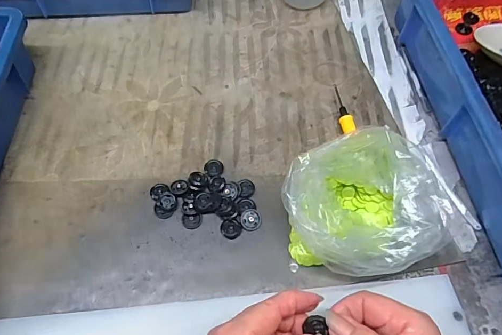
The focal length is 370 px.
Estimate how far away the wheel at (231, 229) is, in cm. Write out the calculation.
Opposite edges: (220, 229), (242, 229)
Physical size: about 2.2 cm
Apparent size = 242 - 220 = 22 px
Distance = focal length * physical size / apparent size = 370 * 2.2 / 22 = 37.0 cm
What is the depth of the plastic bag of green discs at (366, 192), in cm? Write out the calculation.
Opposite edges: (298, 239), (436, 178)
Physical size: about 13.6 cm
Apparent size = sqrt((436 - 298)^2 + (239 - 178)^2) = 151 px
Distance = focal length * physical size / apparent size = 370 * 13.6 / 151 = 33.3 cm
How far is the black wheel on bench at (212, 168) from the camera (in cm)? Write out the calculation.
Opposite edges: (203, 168), (224, 168)
Physical size: about 2.2 cm
Apparent size = 224 - 203 = 21 px
Distance = focal length * physical size / apparent size = 370 * 2.2 / 21 = 38.8 cm
